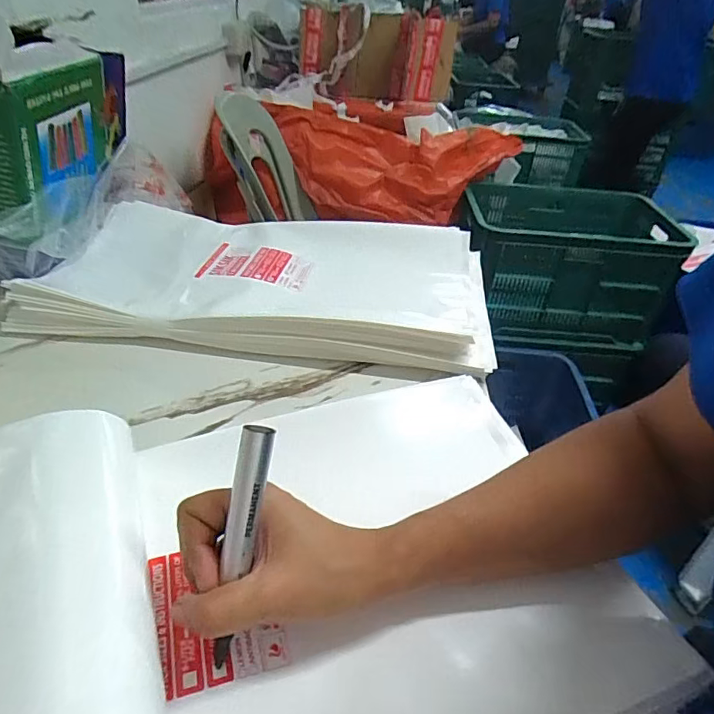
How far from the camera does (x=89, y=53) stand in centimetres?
58.0

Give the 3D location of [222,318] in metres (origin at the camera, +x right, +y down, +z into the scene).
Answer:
(-0.132, -0.037, 0.493)

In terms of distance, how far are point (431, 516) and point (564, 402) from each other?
4.100 ft

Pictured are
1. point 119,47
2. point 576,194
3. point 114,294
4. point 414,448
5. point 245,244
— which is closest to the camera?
point 414,448

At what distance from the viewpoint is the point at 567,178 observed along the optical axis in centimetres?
202.5

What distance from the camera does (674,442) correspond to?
290mm

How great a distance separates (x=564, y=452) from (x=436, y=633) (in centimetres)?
13.4

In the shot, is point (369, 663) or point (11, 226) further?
point (11, 226)

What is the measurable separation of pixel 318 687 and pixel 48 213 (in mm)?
524

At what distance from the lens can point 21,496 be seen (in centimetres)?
29.4

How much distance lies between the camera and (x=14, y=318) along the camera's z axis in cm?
50.1

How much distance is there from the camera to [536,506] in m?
0.296

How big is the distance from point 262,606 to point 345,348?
0.294 metres

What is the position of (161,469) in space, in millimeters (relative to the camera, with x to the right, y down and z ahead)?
(-132, 76, 336)

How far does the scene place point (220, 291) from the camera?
1.753 feet

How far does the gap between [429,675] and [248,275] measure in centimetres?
43.0

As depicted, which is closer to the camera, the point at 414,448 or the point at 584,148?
the point at 414,448

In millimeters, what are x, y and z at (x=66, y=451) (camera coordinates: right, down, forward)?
(-184, 60, 315)

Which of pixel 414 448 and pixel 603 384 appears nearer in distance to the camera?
pixel 414 448

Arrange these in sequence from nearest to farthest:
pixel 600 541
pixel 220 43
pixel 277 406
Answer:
pixel 600 541
pixel 277 406
pixel 220 43

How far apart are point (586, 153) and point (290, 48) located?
1.246m

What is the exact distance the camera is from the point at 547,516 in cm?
29.6

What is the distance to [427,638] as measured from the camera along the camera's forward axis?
0.281 metres
